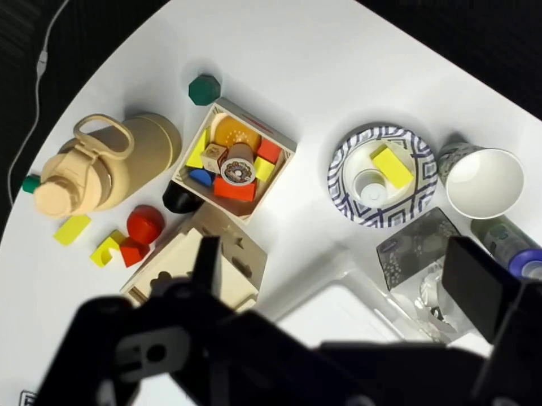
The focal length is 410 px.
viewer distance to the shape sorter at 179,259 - 53.4 cm
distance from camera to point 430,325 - 57.6 cm
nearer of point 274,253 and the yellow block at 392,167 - the yellow block at 392,167
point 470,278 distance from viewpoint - 14.3 cm
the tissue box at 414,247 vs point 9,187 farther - point 9,187
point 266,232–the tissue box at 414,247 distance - 22.4 cm
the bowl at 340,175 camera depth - 61.5 cm
